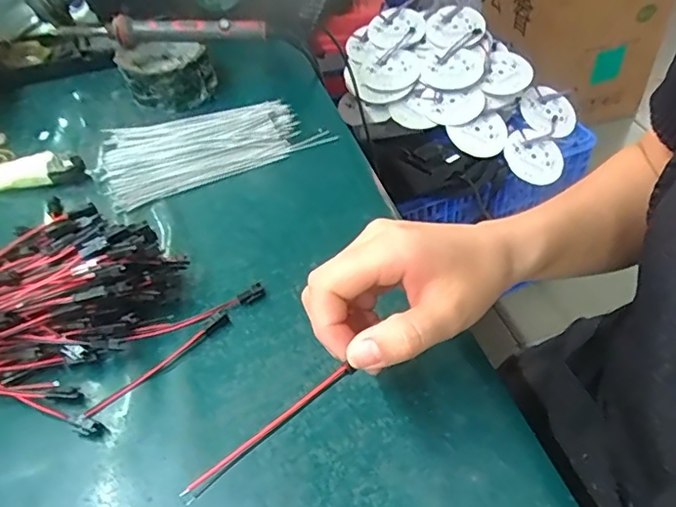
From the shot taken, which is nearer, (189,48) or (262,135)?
(262,135)

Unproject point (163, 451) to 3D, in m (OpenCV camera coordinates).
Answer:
(-0.097, 0.112, 0.306)

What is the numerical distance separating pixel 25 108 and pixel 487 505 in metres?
0.548

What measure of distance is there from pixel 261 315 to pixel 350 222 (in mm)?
102

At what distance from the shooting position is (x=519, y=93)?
41.04 inches

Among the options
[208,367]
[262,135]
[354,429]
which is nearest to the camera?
[354,429]

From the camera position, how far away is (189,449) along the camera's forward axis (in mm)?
305

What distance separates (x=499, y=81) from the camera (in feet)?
3.442

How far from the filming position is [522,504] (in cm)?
26.1

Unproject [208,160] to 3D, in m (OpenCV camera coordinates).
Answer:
(-0.108, -0.077, 0.484)

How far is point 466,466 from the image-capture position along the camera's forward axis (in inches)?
10.96

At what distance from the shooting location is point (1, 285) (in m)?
0.349

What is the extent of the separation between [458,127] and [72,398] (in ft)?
2.739

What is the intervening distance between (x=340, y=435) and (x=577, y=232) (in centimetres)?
19.0

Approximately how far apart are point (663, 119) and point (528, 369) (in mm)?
253

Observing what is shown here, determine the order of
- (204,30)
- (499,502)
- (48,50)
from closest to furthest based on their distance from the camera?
(499,502), (204,30), (48,50)

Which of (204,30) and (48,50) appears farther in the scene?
(48,50)

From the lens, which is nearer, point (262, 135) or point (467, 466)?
point (467, 466)

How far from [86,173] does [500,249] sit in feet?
1.190

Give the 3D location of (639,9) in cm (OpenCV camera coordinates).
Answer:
(80.9, -64.9, 145.1)

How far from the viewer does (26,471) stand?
0.309 m

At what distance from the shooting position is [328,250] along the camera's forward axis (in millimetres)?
404

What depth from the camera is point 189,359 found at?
1.150ft
